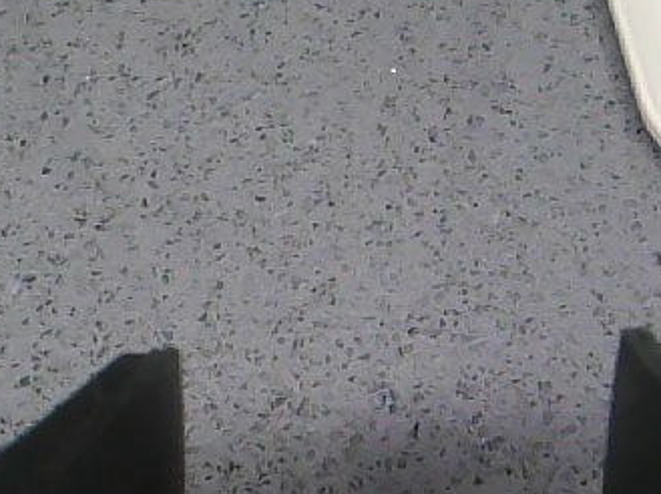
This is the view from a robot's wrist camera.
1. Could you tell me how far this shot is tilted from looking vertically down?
Roughly 26°
